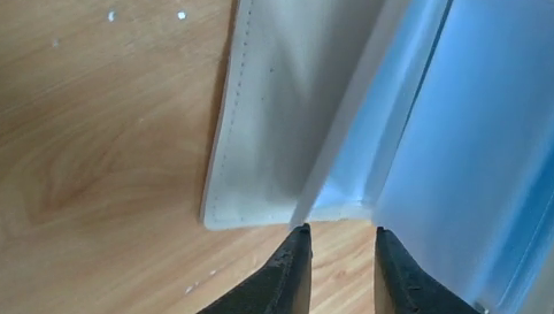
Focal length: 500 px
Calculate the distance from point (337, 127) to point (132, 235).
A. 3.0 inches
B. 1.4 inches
A. 3.0 inches
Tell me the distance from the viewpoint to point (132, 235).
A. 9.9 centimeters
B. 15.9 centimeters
B. 15.9 centimeters
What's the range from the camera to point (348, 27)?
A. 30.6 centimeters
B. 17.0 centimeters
B. 17.0 centimeters
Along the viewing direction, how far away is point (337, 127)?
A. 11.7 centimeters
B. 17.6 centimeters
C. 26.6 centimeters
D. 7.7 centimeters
B. 17.6 centimeters
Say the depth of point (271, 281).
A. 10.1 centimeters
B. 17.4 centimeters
A. 10.1 centimeters
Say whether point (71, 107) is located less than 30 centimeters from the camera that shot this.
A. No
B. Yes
B. Yes
